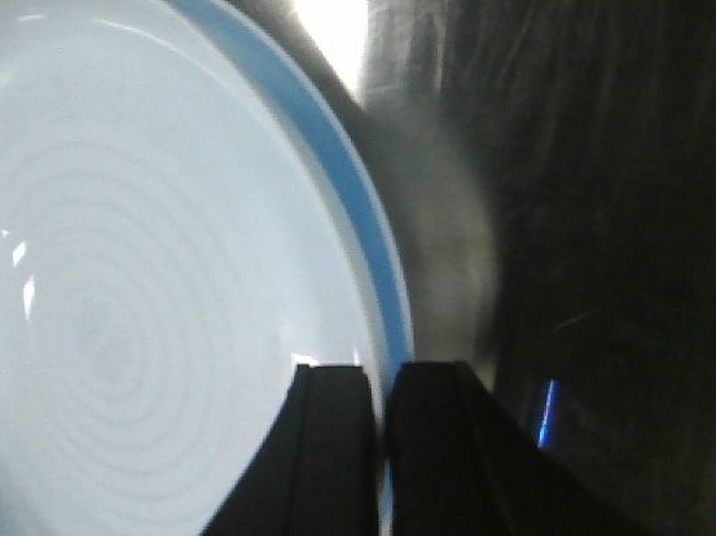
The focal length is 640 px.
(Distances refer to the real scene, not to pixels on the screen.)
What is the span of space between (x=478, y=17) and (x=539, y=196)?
41 millimetres

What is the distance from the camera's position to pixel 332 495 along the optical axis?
0.254ft

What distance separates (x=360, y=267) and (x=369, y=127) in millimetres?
35

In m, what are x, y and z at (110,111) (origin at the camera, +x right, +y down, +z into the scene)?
(-0.065, -0.041, 0.170)

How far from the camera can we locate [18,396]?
0.665 feet

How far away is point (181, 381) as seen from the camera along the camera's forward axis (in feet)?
0.59

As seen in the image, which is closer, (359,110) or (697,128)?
(697,128)

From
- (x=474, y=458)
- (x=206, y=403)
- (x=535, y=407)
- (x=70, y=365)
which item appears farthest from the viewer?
(x=70, y=365)

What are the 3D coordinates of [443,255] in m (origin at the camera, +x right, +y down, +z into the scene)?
(0.020, -0.003, 0.151)

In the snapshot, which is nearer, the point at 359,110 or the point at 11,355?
the point at 359,110

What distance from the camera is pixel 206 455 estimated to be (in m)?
0.18

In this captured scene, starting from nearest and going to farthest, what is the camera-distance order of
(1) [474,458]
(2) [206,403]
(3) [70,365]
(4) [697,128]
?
(1) [474,458] → (4) [697,128] → (2) [206,403] → (3) [70,365]

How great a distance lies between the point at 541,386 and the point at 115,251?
0.390ft

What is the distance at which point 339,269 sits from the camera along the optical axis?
0.14m

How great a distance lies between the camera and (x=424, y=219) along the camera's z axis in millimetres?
151

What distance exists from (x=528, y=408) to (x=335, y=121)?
0.08 m

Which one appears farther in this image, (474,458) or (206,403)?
(206,403)

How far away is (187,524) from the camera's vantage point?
0.579ft

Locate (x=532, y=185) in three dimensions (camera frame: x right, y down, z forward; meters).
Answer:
(0.039, -0.018, 0.140)

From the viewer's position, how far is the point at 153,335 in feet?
0.59

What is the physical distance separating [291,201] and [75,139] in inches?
2.82

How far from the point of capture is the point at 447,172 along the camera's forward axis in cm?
14.6
